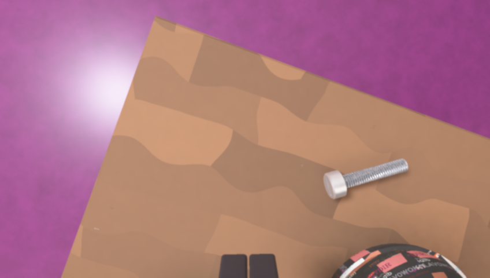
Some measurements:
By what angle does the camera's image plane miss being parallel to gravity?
84°

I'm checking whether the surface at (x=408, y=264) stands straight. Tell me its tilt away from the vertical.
49°

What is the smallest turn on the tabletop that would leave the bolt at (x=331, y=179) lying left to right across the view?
15°

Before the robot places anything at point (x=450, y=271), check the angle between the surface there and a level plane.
80°

